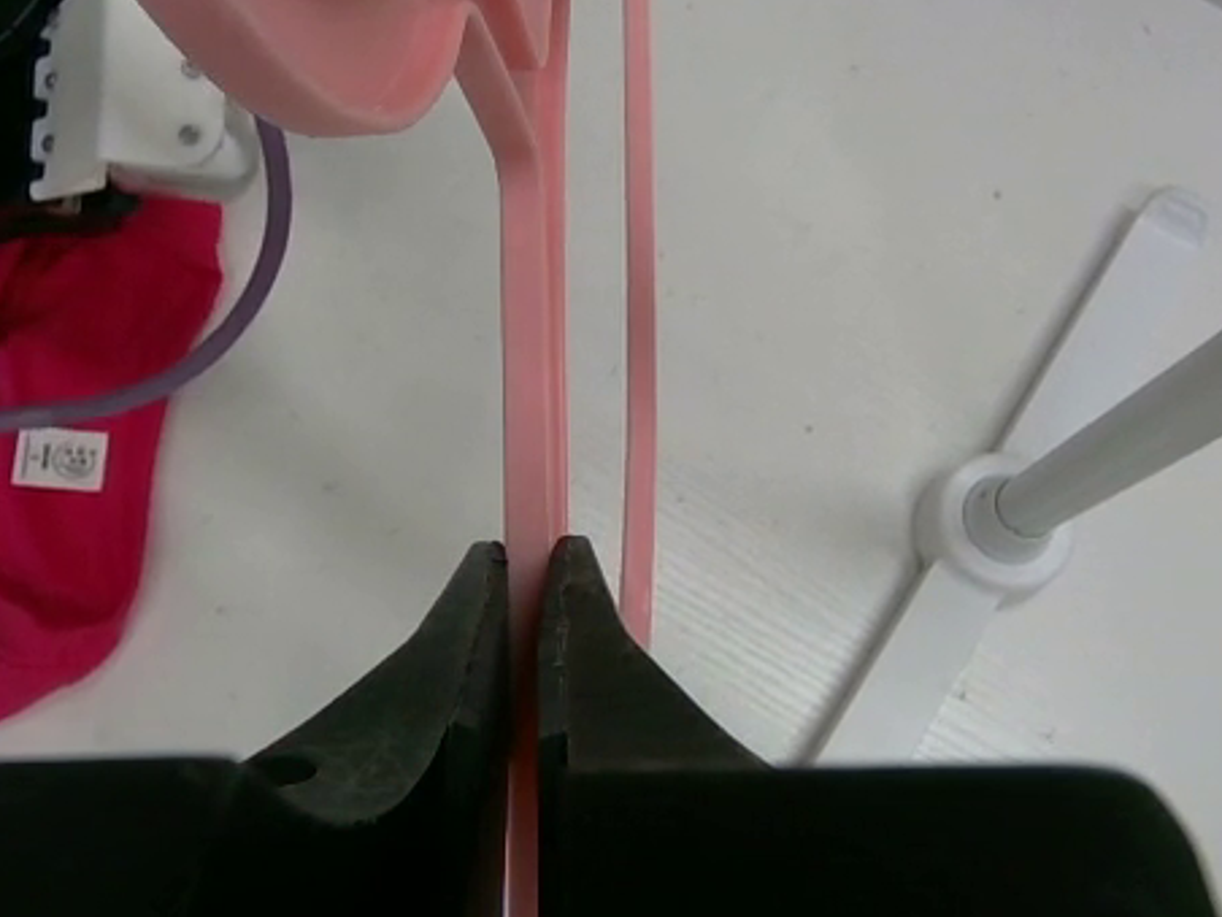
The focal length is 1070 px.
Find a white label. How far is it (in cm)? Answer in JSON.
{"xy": [58, 458], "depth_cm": 42.5}
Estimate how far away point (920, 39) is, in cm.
52.7
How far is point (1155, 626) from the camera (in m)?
0.44
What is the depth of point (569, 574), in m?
0.13
